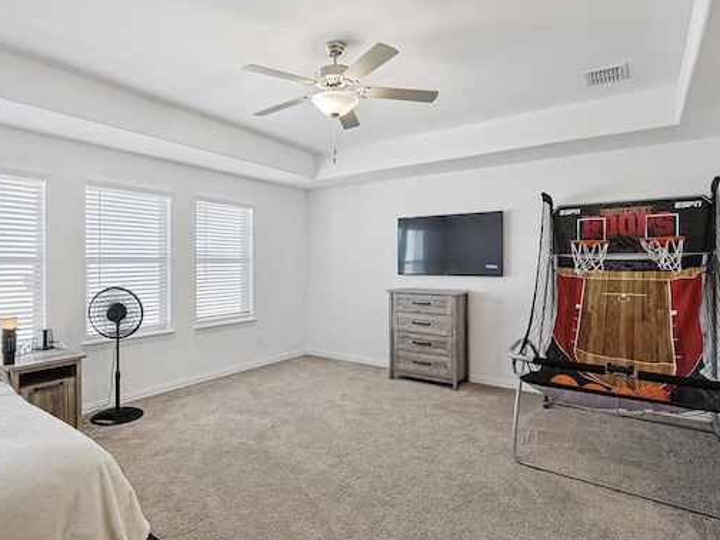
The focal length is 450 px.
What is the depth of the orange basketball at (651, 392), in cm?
267.8
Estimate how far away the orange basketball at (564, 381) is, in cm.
297.9
